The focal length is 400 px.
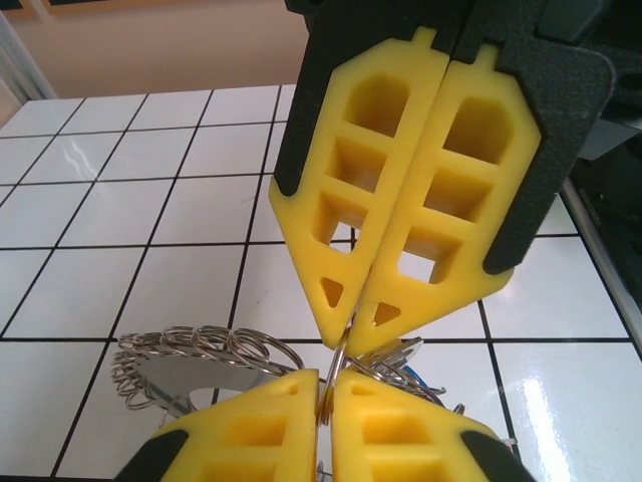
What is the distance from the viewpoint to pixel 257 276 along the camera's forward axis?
13.80 inches

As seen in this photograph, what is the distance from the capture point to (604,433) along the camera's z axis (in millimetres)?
246

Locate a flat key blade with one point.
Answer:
[171,387]

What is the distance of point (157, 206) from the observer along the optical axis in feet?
1.385

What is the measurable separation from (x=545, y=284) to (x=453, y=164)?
294 millimetres

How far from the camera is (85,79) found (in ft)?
2.084

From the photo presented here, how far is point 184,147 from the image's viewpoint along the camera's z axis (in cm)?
48.8

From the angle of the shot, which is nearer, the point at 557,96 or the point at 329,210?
the point at 557,96

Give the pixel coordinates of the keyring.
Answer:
(336, 362)

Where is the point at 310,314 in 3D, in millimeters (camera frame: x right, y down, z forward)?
(-7, 58, 321)

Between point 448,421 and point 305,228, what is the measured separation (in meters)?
0.045

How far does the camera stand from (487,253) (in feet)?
0.250

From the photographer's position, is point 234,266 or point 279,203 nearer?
point 279,203

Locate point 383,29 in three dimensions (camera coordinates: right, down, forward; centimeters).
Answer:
(1.2, -4.0, 7.3)

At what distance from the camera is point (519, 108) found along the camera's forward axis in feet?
0.229

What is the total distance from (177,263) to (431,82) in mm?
337

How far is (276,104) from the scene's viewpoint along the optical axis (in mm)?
530

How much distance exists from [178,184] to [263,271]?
167 mm

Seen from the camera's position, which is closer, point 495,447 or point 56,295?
point 495,447
